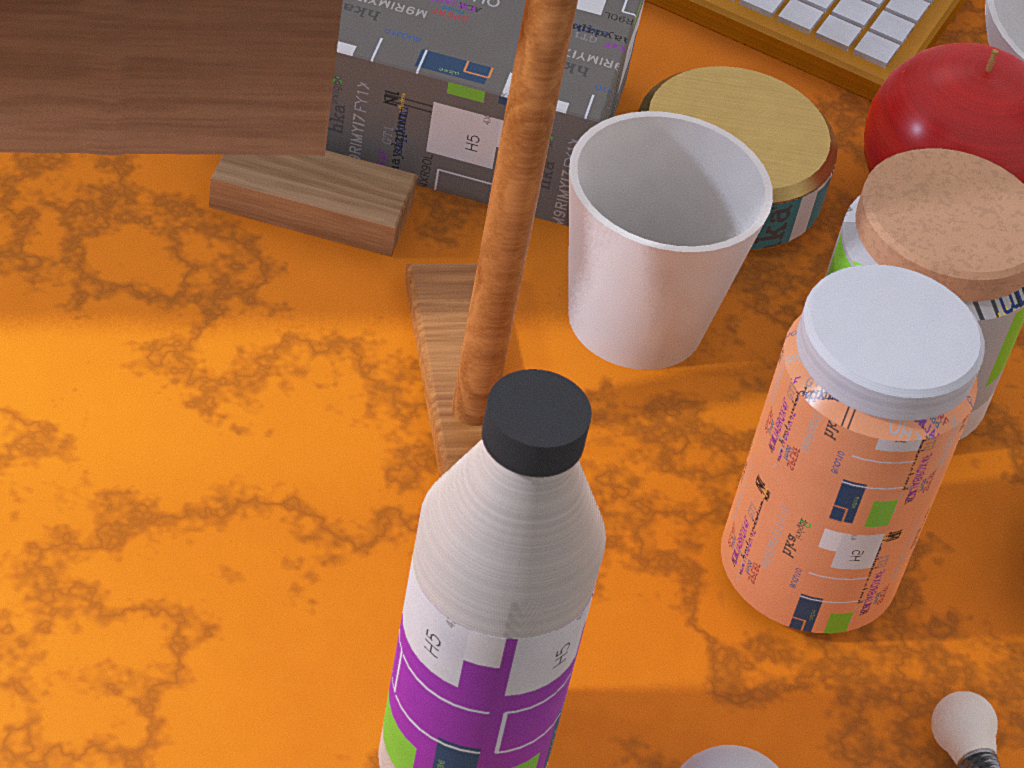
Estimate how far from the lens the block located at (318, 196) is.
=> Depth: 96.9 centimetres.
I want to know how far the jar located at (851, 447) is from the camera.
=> The camera is 79.7 centimetres from the jar located at (851, 447).
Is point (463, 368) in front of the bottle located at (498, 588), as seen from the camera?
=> nope
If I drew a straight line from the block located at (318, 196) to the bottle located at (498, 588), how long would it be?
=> Roughly 30.4 centimetres in a straight line.
